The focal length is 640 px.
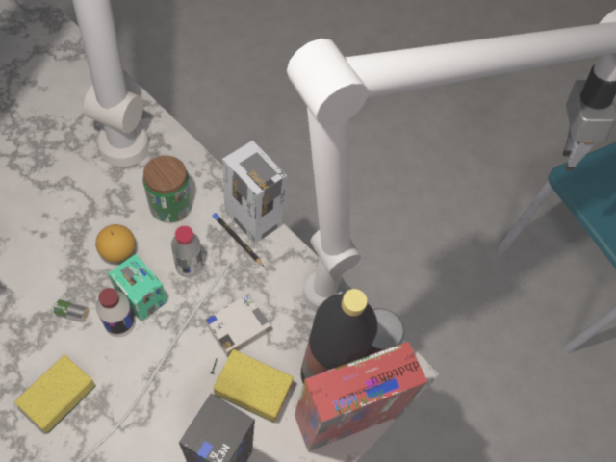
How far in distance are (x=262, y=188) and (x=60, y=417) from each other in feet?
1.56

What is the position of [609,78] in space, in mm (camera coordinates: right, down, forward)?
(466, -236, 983)

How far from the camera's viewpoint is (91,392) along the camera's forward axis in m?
1.02

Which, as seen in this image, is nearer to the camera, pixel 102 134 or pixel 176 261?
pixel 176 261

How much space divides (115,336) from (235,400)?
236 mm

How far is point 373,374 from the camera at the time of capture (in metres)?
0.87

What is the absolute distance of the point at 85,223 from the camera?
117.0cm

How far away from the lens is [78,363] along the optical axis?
1042mm

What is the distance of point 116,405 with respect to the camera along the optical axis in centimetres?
101.4

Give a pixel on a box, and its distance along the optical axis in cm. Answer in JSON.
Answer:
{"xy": [238, 324], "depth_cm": 107.0}

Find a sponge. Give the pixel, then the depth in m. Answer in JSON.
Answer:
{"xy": [55, 394], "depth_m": 0.979}

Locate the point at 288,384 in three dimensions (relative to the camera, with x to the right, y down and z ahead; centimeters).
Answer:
(-3.2, 24.5, 101.5)

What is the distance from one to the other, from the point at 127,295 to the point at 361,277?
3.791 feet

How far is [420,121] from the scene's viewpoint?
2.44 m

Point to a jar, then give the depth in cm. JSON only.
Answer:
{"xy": [167, 189], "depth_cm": 109.3}

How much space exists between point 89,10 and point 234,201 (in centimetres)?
38.8

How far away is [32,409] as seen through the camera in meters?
0.96

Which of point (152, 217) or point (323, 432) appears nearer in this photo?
point (323, 432)

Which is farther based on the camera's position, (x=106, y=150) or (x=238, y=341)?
(x=106, y=150)

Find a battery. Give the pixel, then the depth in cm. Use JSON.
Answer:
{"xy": [71, 310], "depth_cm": 105.9}

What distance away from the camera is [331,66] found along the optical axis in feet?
1.96
